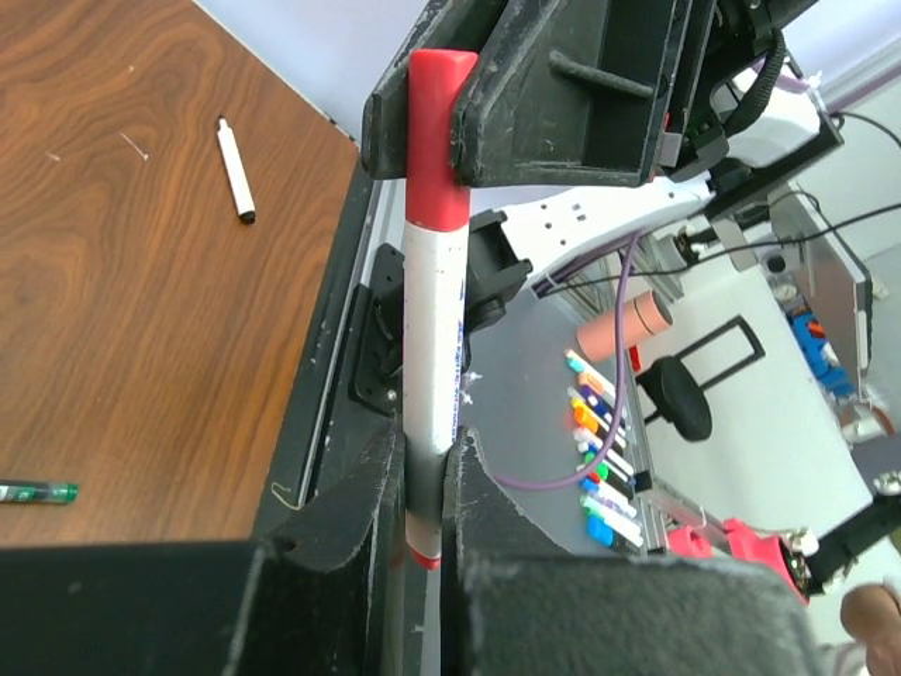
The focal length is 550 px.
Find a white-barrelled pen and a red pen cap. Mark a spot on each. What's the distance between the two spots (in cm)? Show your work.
White-barrelled pen: at (428, 309), depth ≈ 10.9 cm
Red pen cap: at (439, 141), depth ≈ 9.6 cm
Difference across the image ≈ 2.9 cm
Depth difference = 10.9 - 9.6 = 1.3 cm
Total distance = √(difference across the image² + depth difference²) = √(2.9² + 1.3²) = 3.2 cm
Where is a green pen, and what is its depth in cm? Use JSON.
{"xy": [35, 493], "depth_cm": 26.4}
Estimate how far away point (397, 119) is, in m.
0.097
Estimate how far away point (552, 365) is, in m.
0.767
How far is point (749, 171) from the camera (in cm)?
46.3
